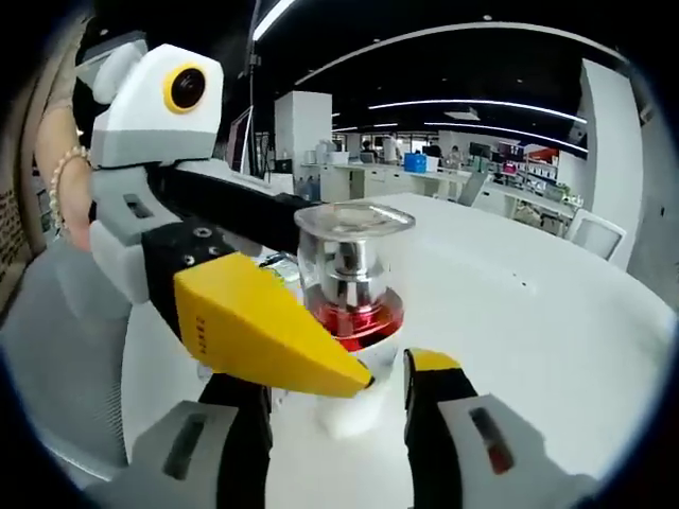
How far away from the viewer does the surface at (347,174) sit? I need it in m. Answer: It's 3.752 m away.
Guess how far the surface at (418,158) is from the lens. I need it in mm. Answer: Roughly 2506 mm from the viewpoint.
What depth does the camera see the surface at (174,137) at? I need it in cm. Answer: 7.8 cm or so.
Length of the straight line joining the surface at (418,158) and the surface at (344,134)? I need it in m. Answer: Roughly 3.337 m in a straight line.
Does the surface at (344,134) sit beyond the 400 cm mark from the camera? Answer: Yes.
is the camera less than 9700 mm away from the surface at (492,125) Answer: Yes.
